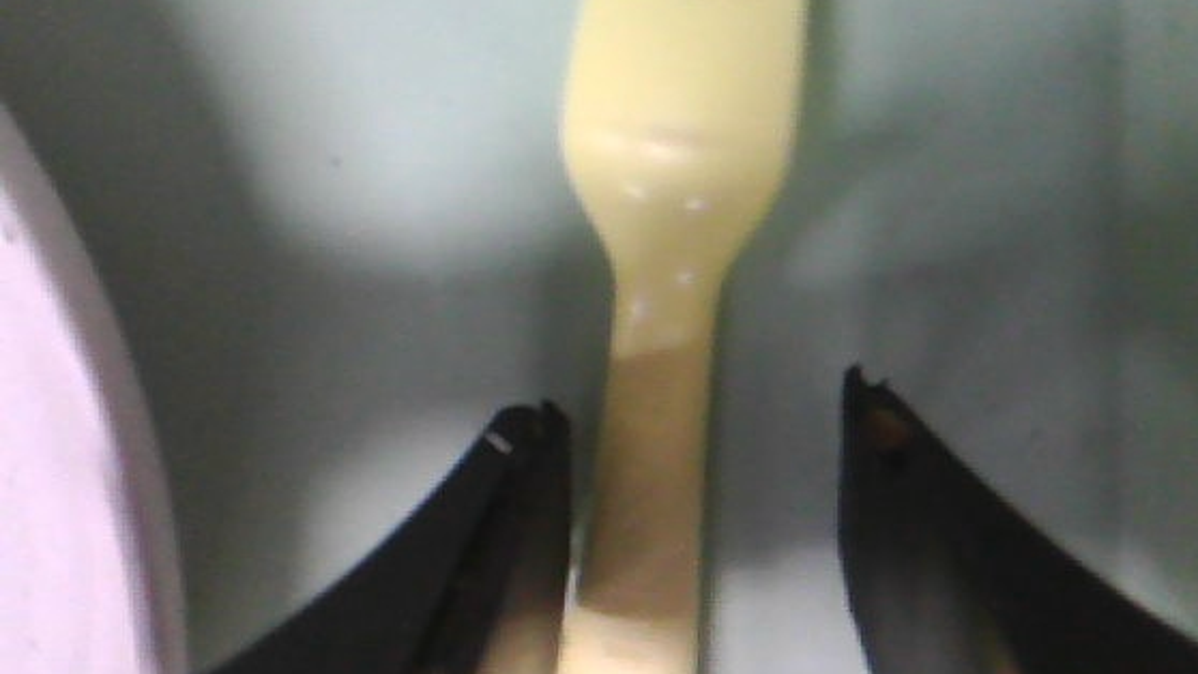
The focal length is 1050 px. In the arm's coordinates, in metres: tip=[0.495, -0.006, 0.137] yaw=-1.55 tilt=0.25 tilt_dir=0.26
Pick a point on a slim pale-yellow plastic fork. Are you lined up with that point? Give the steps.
Slim pale-yellow plastic fork: pixel (683, 239)
Where the gripper would land: (709, 458)
Error right in the image ≈ -0.002 m
Error up in the image ≈ 0.026 m
Image right, in the arm's axes = (cos(yaw), sin(yaw)) = (cos(-1.55), sin(-1.55)) = (0.021, -1.000)
Image up, in the arm's axes = (-sin(yaw), cos(yaw)) = (1.000, 0.021)
Move = error right × image right + error up × image up = -0.002 × (0.021, -1.000) + 0.026 × (1.000, 0.021) = (0.026, 0.003) m
Goal = tip + move = (0.495, -0.006) + (0.026, 0.003) = (0.521, -0.003) m
Distance to move = √(0.026² + 0.003²) = 0.026 m
Lined up (within 0.02 m)? 0.026 ≥ 0.02, so no
